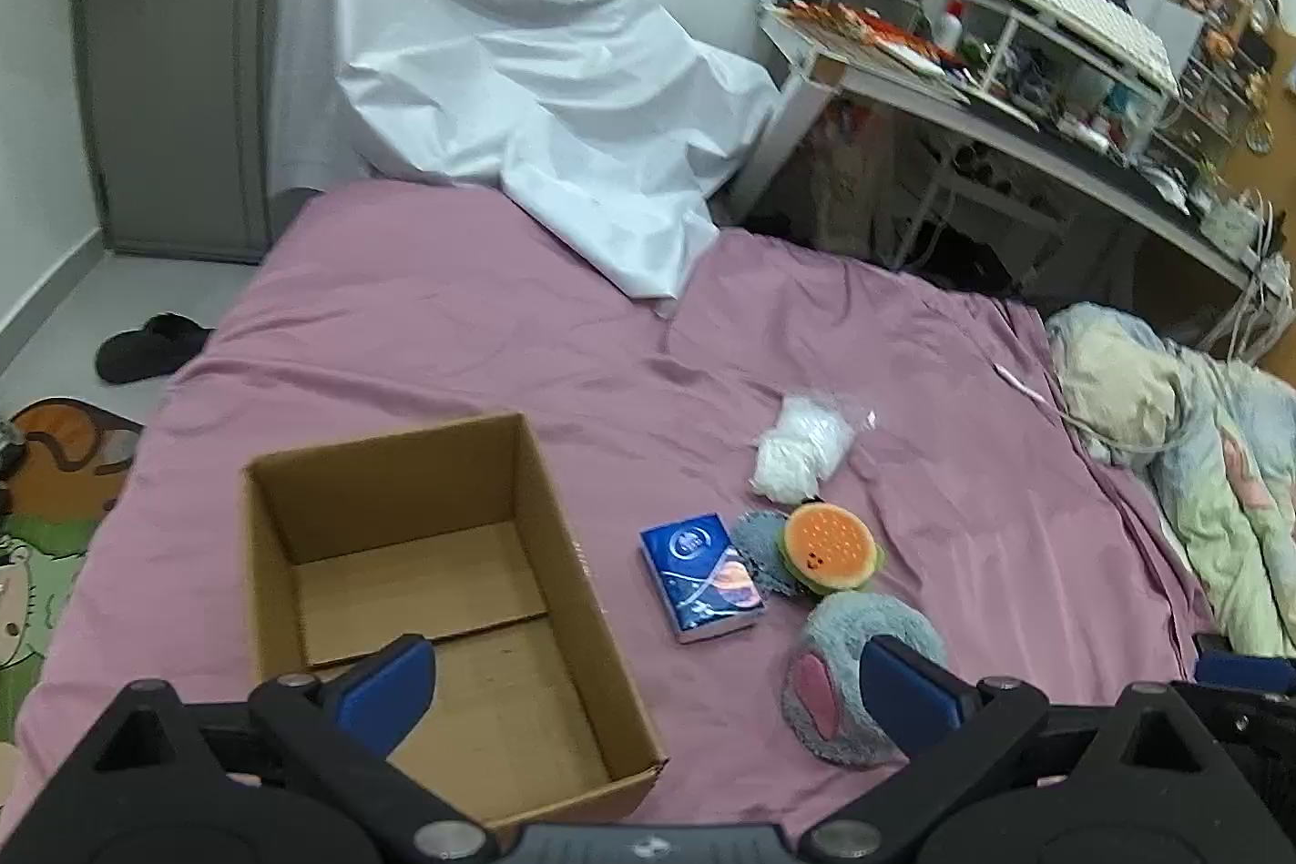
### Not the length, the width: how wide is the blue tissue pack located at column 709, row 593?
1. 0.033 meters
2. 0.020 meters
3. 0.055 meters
3. 0.055 meters

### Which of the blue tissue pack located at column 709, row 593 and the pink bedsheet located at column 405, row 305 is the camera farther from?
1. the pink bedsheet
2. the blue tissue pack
1. the pink bedsheet

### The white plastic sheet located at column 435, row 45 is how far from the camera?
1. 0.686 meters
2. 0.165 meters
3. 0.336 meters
1. 0.686 meters

